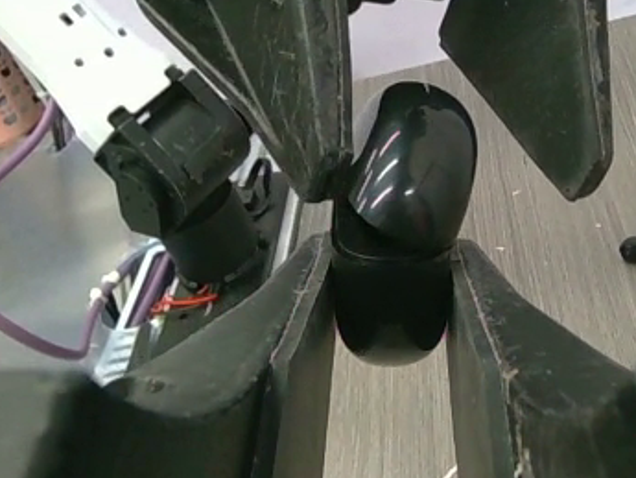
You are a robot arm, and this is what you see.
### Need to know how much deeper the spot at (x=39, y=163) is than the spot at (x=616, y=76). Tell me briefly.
by 239 mm

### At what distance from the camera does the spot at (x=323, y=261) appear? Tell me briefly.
Roughly 128 mm from the viewpoint.

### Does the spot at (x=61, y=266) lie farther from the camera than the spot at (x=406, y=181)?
yes

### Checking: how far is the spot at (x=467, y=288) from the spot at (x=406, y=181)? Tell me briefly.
They're about 20 mm apart.

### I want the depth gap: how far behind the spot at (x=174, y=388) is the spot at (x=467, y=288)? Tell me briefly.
By about 35 mm.

